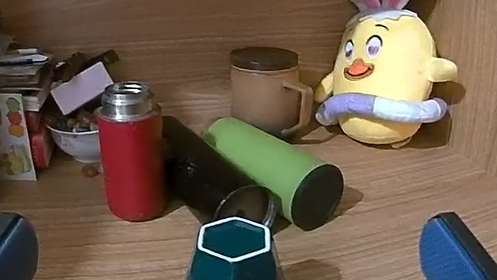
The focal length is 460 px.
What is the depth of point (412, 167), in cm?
54.4
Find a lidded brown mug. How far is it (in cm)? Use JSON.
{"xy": [268, 89], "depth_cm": 57.3}
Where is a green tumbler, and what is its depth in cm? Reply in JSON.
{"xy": [277, 172], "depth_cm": 42.9}
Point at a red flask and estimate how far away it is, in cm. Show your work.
Location: (130, 161)
Edges: (99, 153), (162, 150)
Size in the image = √((162 - 99)² + (153 - 150)²) = 63 px
Real size ≈ 5.9 cm
Distance = focal length × real size / size in the image = 460 × 5.9 / 63 = 43.1 cm
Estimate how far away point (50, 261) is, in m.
0.37
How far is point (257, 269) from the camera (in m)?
0.25
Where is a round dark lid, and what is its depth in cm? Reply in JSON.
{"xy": [247, 206], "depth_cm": 40.1}
